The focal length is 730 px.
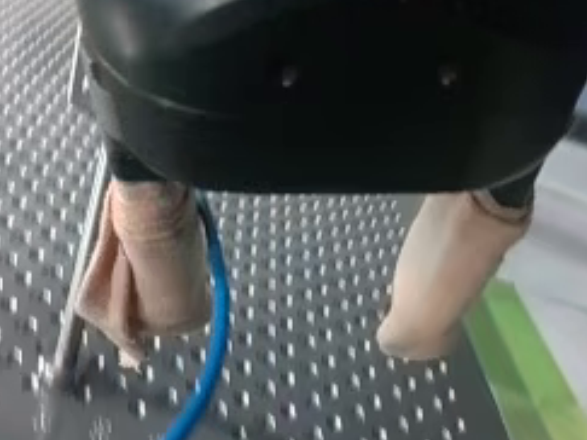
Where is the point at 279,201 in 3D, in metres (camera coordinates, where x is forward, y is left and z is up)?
(0.461, 0.009, 0.011)

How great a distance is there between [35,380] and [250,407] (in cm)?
8.3

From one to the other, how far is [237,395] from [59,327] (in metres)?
0.08

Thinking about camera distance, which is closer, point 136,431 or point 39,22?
point 136,431

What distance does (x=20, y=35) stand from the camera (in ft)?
1.86

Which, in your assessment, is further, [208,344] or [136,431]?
[208,344]

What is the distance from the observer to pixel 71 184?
393 mm

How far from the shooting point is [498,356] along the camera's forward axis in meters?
0.39

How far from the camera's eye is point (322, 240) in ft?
1.43

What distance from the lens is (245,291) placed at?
1.196 feet

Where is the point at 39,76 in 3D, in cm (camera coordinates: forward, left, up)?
(51.0, 17.6, 10.0)

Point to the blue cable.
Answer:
(216, 356)

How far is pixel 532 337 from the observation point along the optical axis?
16.53 inches

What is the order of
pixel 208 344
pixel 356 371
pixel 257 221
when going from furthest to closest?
pixel 257 221
pixel 356 371
pixel 208 344

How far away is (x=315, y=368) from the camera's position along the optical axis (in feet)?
1.07

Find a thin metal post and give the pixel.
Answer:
(83,269)

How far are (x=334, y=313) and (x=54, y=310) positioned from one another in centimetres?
14.0

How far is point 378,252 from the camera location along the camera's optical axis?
0.45 m

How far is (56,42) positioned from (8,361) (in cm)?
37.4
